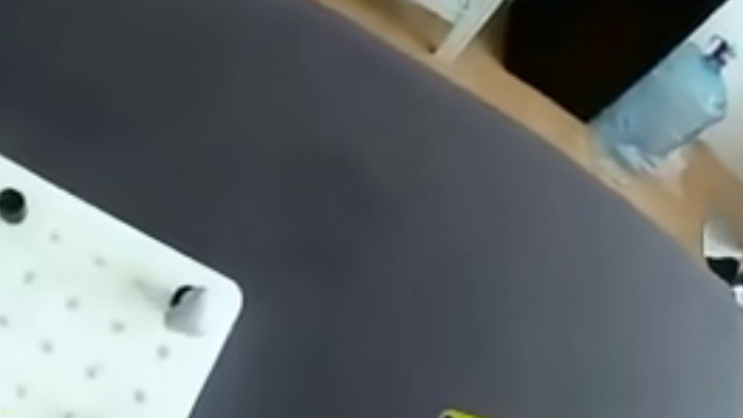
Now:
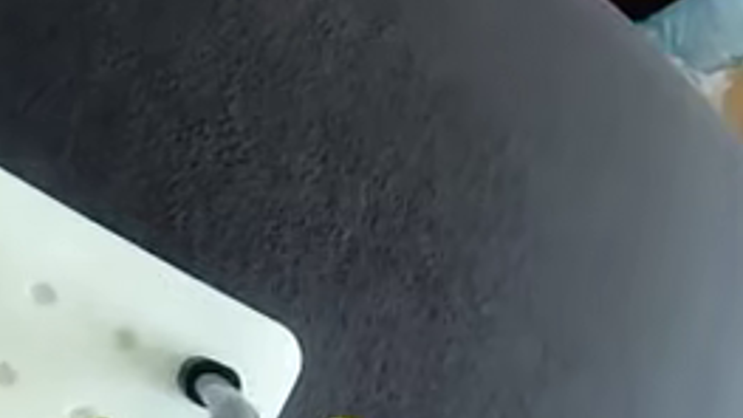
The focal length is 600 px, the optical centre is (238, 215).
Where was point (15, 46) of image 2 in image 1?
[76, 129]
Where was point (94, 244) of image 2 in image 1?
[126, 233]
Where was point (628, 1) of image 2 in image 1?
[579, 101]
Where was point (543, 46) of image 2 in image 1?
[409, 121]
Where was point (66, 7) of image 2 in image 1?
[105, 108]
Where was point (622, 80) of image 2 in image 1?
[476, 138]
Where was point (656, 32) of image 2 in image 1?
[609, 125]
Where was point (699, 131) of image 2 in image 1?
[552, 169]
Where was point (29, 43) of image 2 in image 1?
[85, 128]
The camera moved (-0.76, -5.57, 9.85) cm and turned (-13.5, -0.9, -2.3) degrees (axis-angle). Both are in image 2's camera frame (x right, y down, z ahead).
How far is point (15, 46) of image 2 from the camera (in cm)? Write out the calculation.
Match in image 1: (76, 129)
Lens distortion: too large to triangulate
Depth by eye: about 13.8 cm
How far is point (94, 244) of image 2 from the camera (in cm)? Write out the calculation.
Match in image 1: (126, 233)
Lens distortion: small
Without the rotation = (126, 233) rotated by (13.5, 0.9, 2.3) degrees = (136, 86)
Disparity in y = 86 - 244 = -158 px
Pixels from centre = 86 - 215 = -129 px
Depth = (focal length * move down - pixels from centre * move ahead) / disparity = (600 * (-5.57) - (-129) * 9.85) / (-158) = (-3342 - (-1270.65)) / (-158) = -2071.35 / (-158) = 13.1 cm
